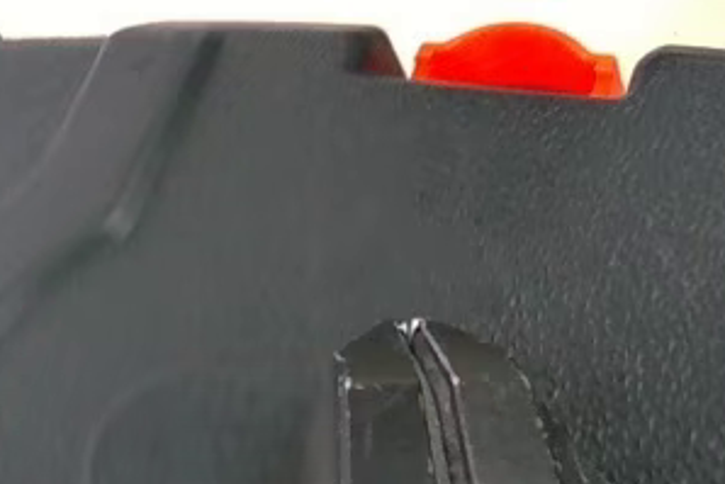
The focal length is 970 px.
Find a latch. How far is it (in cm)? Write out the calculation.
Pixel: (516, 57)
Edges: (419, 48), (615, 65)
Apparent size = √((615 − 419)² + (65 − 48)²) = 197 px
Physical size ≈ 3.2 cm
Distance from the camera = focal length × physical size / apparent size = 970 × 3.2 / 197 = 15.8 cm
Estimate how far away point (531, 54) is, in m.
0.157
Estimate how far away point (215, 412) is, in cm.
11.2
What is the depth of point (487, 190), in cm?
12.1
